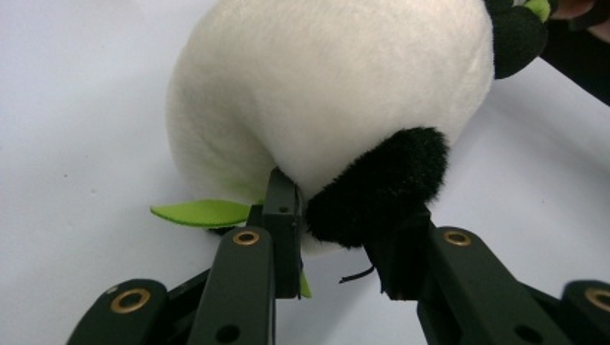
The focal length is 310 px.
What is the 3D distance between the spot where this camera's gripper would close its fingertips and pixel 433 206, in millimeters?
134

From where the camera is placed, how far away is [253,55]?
0.08 meters

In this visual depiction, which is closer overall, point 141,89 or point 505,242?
point 141,89

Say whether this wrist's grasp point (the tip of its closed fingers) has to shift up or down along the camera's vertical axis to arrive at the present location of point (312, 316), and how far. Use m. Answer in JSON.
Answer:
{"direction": "down", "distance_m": 0.063}

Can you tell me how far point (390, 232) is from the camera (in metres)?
0.08

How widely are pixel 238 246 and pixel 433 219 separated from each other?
6.94 inches

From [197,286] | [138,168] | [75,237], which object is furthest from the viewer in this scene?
[138,168]

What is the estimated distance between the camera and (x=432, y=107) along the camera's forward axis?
8.3cm

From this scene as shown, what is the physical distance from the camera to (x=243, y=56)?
0.08 metres

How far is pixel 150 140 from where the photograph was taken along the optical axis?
17.5 centimetres

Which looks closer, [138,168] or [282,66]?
[282,66]

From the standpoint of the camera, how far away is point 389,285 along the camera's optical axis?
84mm

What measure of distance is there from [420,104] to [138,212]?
0.14 metres

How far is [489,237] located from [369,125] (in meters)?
0.19

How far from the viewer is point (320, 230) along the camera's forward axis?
0.09 meters

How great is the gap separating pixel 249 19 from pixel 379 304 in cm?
15.0

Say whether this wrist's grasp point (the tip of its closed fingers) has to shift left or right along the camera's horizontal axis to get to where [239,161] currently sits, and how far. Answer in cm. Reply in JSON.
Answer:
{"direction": "left", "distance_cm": 3.1}

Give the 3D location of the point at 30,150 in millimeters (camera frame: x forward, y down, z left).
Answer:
(151, -11, 133)

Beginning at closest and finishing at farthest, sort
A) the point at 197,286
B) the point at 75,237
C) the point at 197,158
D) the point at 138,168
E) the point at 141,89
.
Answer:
the point at 197,286
the point at 197,158
the point at 75,237
the point at 138,168
the point at 141,89

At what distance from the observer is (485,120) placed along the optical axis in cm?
30.5

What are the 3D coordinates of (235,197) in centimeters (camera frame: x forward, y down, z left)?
(12.5, 1.0, 2.8)

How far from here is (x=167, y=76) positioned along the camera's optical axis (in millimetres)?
204

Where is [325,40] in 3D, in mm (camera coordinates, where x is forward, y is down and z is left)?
(74, -31, -5)

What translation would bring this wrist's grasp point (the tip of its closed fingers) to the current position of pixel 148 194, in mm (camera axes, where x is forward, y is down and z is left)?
(44, 4, 89)

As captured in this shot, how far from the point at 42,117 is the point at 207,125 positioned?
0.418 feet

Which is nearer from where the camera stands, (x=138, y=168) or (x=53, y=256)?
(x=53, y=256)

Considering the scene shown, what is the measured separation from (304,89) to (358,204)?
0.03 meters
